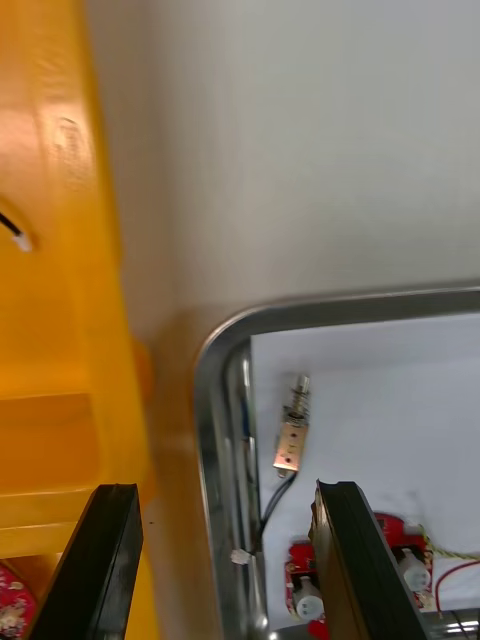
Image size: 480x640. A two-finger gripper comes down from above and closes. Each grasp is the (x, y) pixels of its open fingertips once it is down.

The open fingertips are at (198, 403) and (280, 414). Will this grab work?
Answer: No

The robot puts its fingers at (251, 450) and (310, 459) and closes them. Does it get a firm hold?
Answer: Yes

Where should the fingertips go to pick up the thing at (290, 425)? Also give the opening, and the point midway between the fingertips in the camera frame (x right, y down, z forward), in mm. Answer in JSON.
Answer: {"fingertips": [[256, 424], [320, 436]], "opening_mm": 36, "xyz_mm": [31, 64, 210]}

